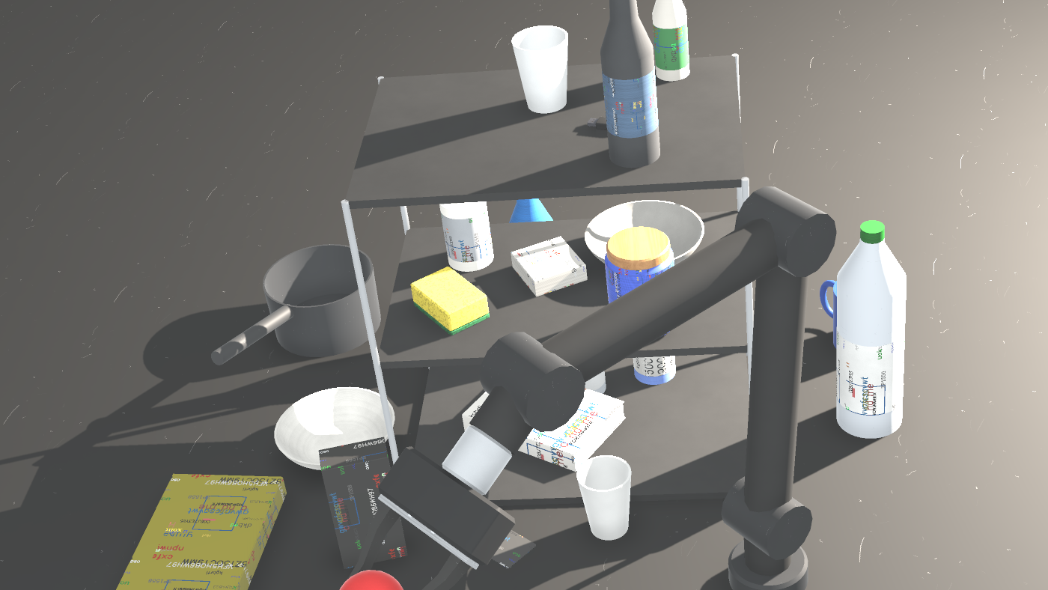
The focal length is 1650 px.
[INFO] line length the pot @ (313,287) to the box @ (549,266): 0.60 m
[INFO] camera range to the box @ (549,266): 2.15 m
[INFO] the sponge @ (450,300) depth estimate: 2.09 m
